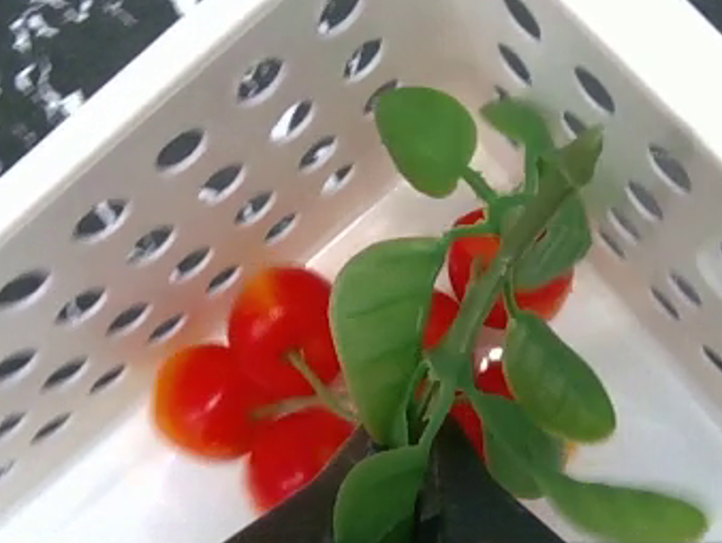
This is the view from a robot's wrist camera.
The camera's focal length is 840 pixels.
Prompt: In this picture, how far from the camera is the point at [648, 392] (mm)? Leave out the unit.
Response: 168

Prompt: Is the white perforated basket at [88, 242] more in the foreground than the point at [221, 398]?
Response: Yes.

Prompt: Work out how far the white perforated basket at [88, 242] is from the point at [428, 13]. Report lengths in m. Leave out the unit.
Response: 0.061

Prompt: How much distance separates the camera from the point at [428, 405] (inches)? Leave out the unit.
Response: 5.1

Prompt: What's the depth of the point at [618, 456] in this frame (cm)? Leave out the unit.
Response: 16.7

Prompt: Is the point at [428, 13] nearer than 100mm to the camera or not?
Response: No.

